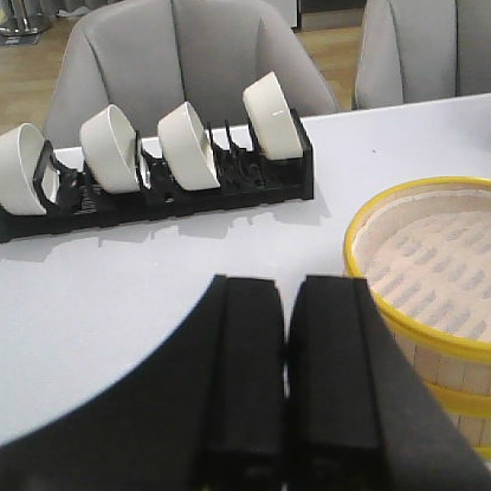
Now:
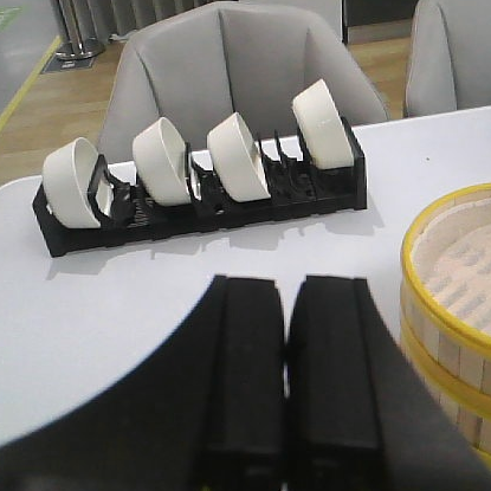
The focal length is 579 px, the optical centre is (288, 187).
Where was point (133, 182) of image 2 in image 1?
[80, 169]
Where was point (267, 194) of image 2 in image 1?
[217, 183]
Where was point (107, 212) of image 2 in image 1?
[53, 199]
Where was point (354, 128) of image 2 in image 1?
[303, 119]
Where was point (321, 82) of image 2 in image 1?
[272, 74]
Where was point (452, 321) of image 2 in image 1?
[388, 309]
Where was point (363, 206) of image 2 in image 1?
[311, 196]
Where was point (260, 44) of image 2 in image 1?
[213, 32]
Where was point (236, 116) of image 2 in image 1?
[186, 106]
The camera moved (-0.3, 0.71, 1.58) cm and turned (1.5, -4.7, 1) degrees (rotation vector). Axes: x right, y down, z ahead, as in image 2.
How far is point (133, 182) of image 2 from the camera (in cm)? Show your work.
Same point in image 1: (80, 169)
Lens distortion: small
Corrected for the turn = (80, 169) rotated by (-1.5, 4.7, -1) degrees = (132, 188)
Disparity in y = 188 - 182 = 6 px, too small to triangulate
Depth by eye ≈ 85.5 cm
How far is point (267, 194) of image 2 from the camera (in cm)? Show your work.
Same point in image 1: (217, 183)
Lens distortion: small
Corrected for the turn = (217, 183) rotated by (-1.5, 4.7, -1) degrees = (265, 199)
Disparity in y = 199 - 194 = 5 px, too small to triangulate
Depth by eye ≈ 71.9 cm
